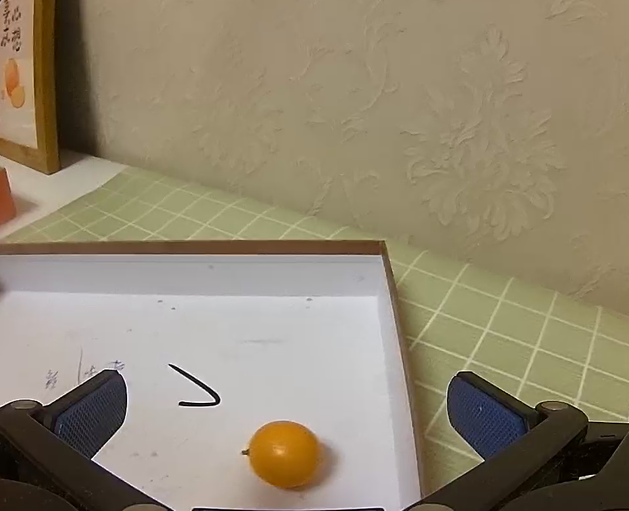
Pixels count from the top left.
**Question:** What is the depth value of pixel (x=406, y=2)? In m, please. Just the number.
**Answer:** 0.336

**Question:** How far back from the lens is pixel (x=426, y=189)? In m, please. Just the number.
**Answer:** 0.402

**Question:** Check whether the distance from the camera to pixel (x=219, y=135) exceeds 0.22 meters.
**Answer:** yes

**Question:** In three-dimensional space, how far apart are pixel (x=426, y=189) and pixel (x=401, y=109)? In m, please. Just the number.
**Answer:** 0.070

